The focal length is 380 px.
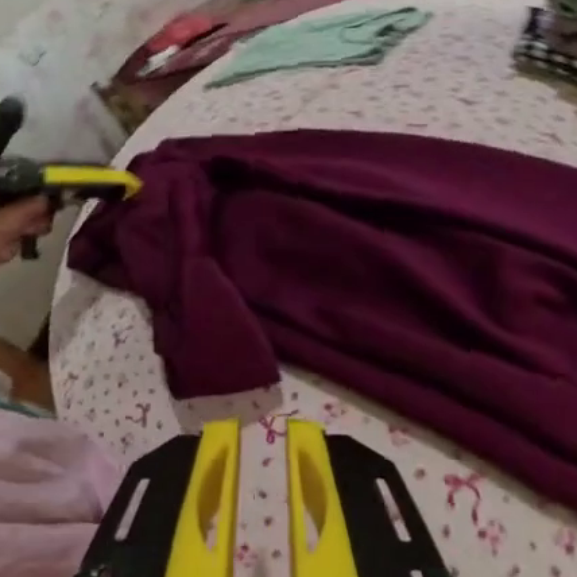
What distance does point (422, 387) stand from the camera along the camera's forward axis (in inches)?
8.40

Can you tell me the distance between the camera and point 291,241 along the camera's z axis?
319 mm

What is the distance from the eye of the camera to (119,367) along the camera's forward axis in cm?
35.2

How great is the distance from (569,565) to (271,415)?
0.21 meters

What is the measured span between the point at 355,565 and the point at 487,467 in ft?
0.54

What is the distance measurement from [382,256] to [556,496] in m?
0.19

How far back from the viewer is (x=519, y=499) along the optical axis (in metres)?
0.16

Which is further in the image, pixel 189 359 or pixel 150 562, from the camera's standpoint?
pixel 189 359

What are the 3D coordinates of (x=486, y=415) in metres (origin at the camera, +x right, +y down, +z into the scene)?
(0.113, 0.063, 0.188)

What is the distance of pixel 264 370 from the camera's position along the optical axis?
266mm

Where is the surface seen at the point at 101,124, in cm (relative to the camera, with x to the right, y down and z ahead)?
(-85.3, -85.2, 169.2)

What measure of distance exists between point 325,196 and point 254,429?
199 millimetres

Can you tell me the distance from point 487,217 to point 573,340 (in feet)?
0.32

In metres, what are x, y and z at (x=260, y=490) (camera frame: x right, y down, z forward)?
(-0.017, 0.131, 0.223)

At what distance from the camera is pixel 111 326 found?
397 mm

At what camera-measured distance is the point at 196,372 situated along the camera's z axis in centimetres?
27.8

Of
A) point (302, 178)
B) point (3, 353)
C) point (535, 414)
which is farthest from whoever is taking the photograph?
point (3, 353)

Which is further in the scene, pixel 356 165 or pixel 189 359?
pixel 356 165

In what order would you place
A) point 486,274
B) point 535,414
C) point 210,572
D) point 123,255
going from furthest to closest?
point 123,255
point 486,274
point 535,414
point 210,572

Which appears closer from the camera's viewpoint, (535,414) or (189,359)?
(535,414)

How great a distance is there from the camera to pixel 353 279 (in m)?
0.28

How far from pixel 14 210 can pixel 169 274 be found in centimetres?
19.8

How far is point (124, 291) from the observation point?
422 millimetres
